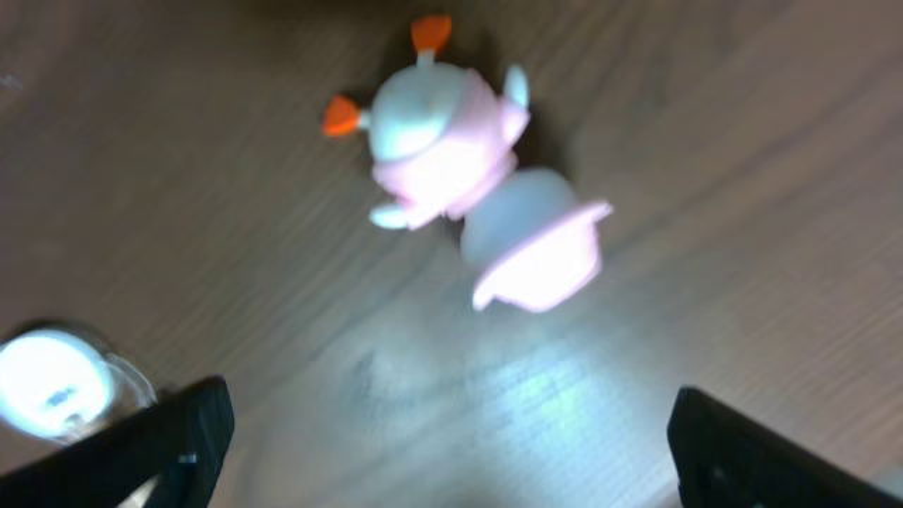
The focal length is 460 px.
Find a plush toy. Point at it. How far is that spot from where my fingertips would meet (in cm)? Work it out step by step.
Where the fingertips would meet: pixel (446, 420), depth ≈ 9.5 cm
Plush toy: pixel (443, 126), depth ≈ 15.6 cm
Forward = object depth - fingertip depth = 15.6 - 9.5 = 6.1 cm
Right of the fingertips ≈ -0.1 cm
Down from the fingertips ≈ -7.8 cm
Straight-line distance = sqrt(forward^2 + right^2 + down^2) = sqrt(6.1^2 + (-0.1)^2 + (-7.8)^2) = 9.9 cm
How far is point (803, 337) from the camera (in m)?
0.235
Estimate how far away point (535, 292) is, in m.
0.164
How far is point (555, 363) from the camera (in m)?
0.230
